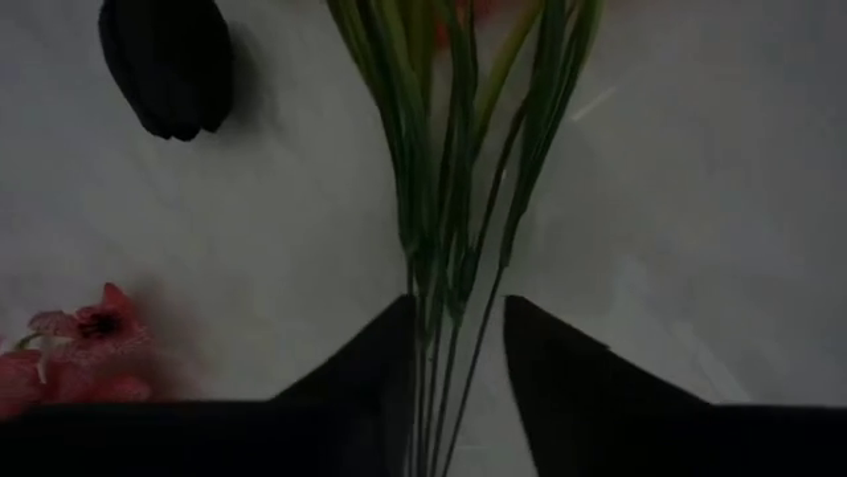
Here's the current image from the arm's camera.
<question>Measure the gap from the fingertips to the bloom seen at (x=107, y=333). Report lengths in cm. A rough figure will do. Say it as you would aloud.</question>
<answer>thirteen centimetres</answer>
